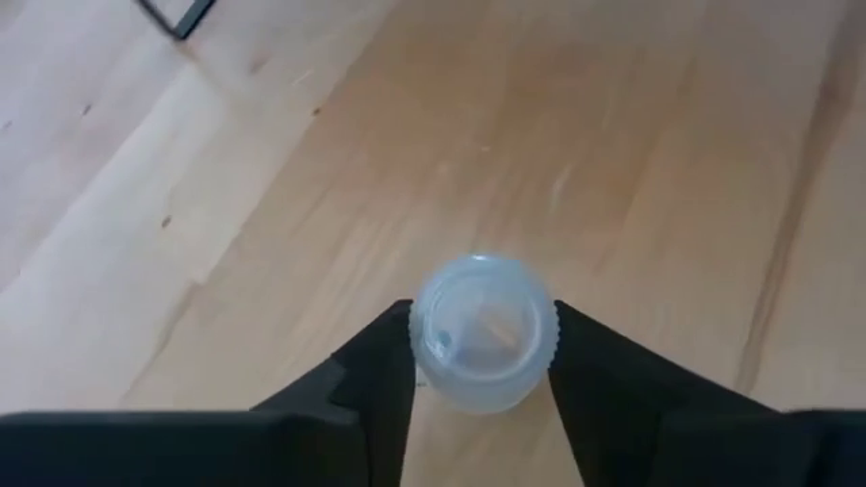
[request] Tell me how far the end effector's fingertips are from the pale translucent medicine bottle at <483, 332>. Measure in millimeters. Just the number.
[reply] 13
